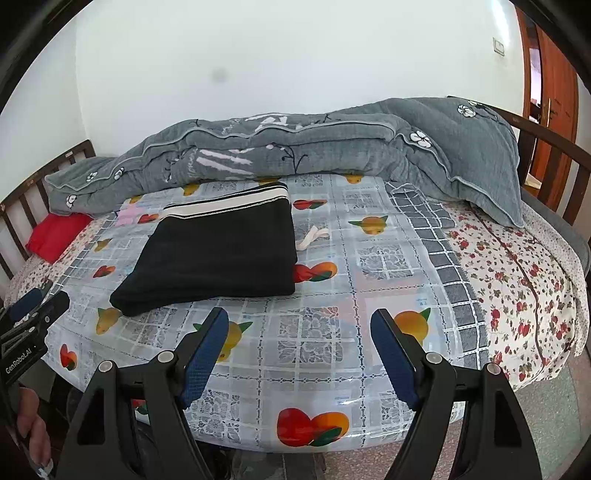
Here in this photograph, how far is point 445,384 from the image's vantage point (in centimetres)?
5.4

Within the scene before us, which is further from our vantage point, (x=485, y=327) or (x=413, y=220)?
(x=413, y=220)

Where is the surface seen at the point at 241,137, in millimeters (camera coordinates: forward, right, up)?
(579, -166, 326)

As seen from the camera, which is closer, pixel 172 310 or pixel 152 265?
pixel 172 310

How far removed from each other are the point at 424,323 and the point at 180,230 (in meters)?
0.468

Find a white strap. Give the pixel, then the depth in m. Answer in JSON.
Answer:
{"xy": [312, 236], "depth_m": 0.431}

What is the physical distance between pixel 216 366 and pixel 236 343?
0.133 feet

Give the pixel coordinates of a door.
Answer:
(554, 92)

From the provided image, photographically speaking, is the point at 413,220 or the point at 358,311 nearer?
the point at 358,311

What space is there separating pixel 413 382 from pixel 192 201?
670mm

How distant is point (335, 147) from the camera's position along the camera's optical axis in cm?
54.1

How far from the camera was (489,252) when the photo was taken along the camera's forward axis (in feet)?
1.130

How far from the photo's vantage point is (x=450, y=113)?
1.580 ft

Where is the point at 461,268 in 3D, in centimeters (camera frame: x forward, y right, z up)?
(31.8, 27.5, -2.8)

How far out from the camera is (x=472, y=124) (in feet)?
1.388

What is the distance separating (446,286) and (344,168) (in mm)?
411

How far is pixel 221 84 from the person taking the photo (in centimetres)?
67.7

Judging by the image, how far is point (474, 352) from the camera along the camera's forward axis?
22.3 centimetres

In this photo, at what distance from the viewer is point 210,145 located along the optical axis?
58.3 centimetres
